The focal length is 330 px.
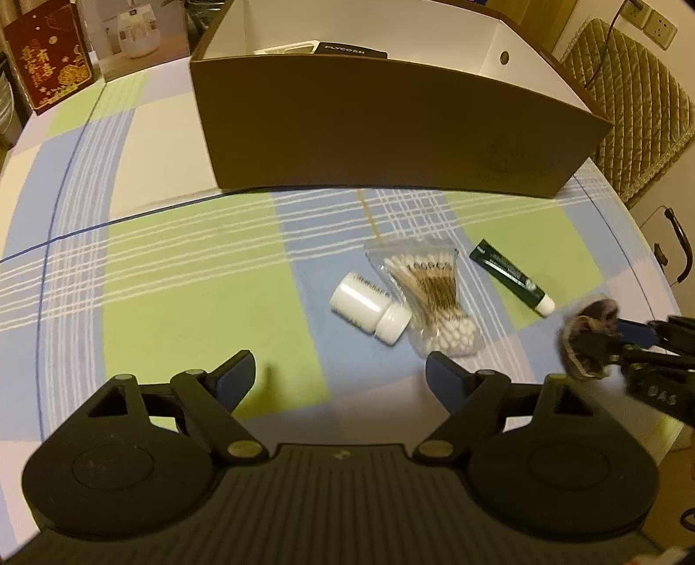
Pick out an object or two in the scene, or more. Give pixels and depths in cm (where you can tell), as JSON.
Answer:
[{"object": "white pill bottle", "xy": [370, 311], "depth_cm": 19.0}, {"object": "open brown cardboard box", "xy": [391, 128], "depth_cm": 20.4}, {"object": "red box", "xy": [47, 63]}, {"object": "dark packet", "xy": [352, 48], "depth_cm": 28.9}, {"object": "dark green tube", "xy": [512, 278], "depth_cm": 23.0}, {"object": "quilted chair", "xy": [632, 107]}]

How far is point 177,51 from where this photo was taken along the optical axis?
31.5cm

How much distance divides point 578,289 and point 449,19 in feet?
1.173

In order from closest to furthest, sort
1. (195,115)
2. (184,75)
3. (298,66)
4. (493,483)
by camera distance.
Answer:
(493,483) < (298,66) < (195,115) < (184,75)

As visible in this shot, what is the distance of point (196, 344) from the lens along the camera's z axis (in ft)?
0.617

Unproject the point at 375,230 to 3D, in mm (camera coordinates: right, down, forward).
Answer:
(22, -39, 246)

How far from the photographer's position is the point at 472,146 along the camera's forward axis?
0.223m

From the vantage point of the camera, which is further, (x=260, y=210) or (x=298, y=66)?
(x=260, y=210)

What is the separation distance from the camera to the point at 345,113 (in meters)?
0.188

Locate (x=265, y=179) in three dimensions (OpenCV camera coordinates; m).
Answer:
(-0.063, -0.079, 0.237)

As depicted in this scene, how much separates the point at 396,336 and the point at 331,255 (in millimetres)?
78

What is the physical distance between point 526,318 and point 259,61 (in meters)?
0.254

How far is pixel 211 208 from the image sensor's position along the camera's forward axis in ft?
0.770

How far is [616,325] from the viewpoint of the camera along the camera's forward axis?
0.578 feet

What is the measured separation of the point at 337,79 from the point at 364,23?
251 millimetres

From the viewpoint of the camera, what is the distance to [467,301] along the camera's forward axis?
0.748ft

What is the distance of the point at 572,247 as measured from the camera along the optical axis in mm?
270

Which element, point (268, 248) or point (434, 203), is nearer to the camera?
point (268, 248)
